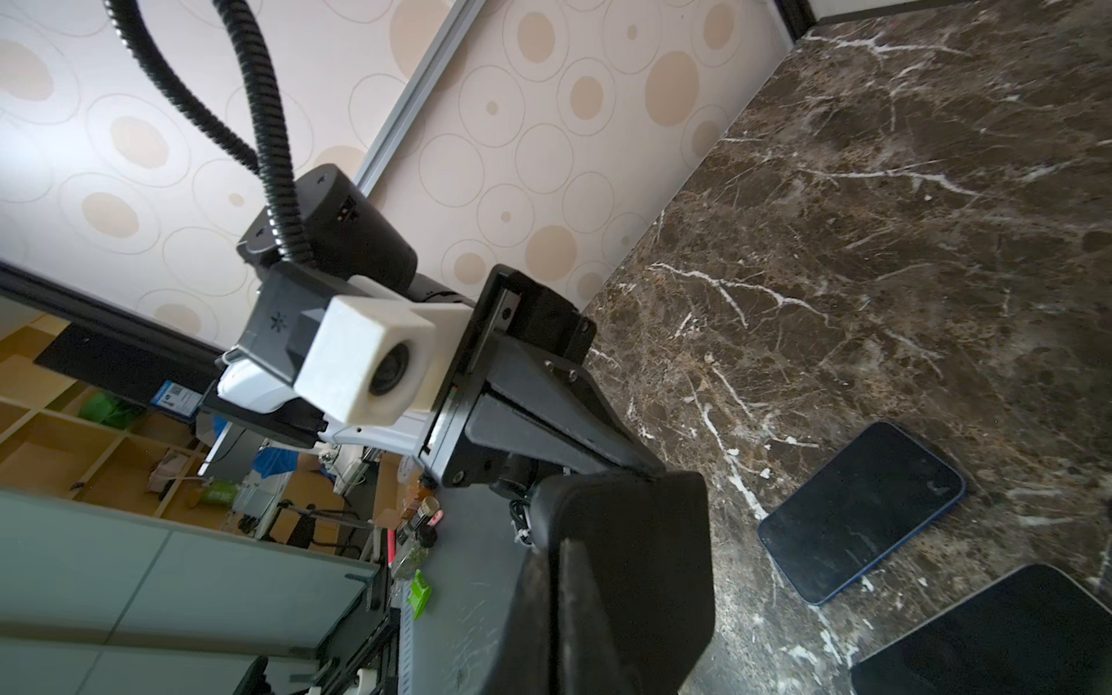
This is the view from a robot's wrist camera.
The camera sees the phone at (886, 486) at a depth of 31.3 cm.
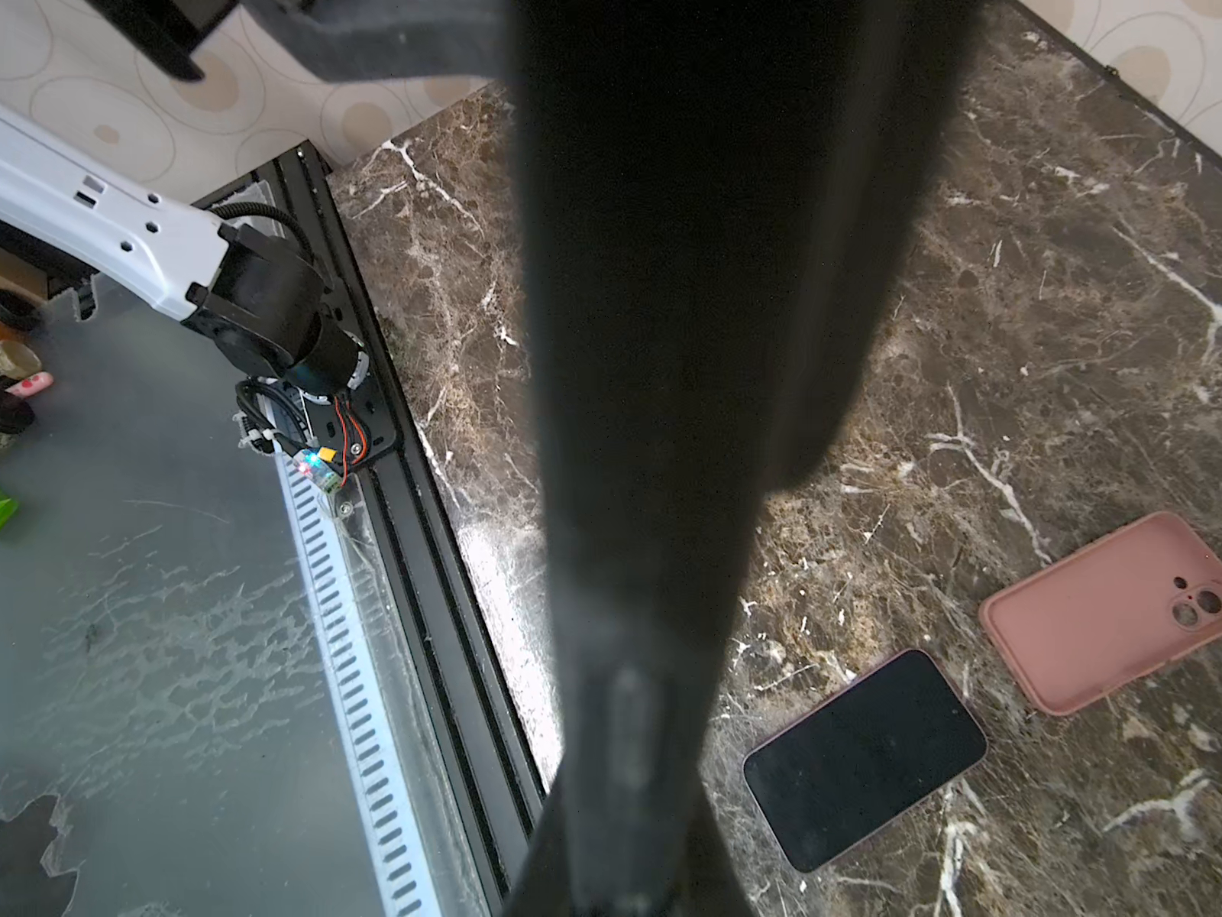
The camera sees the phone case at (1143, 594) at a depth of 34.1 cm.
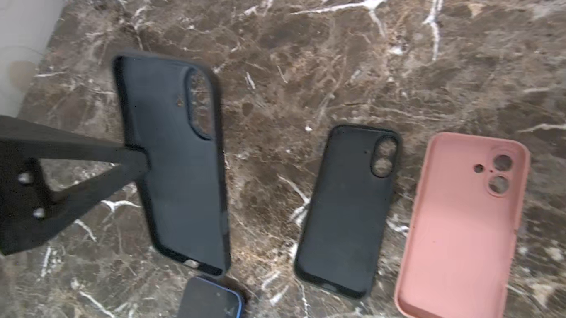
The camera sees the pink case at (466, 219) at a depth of 22.8 cm.
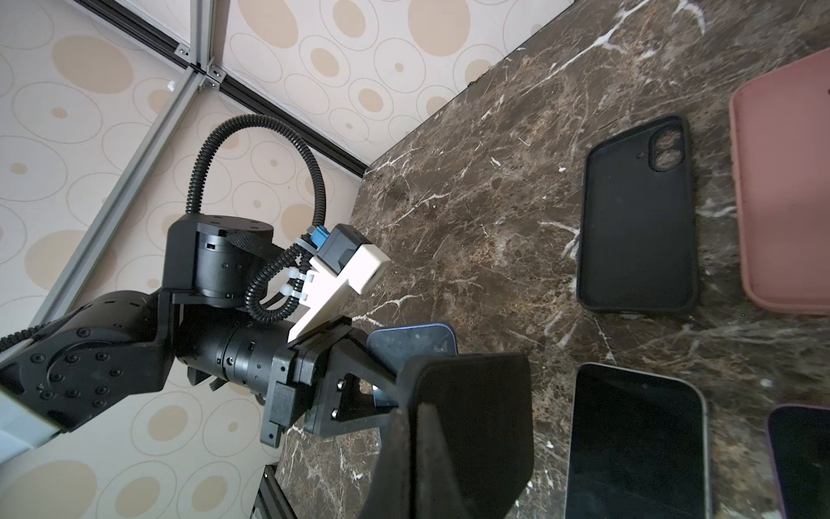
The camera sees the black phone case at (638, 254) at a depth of 21.9 cm.
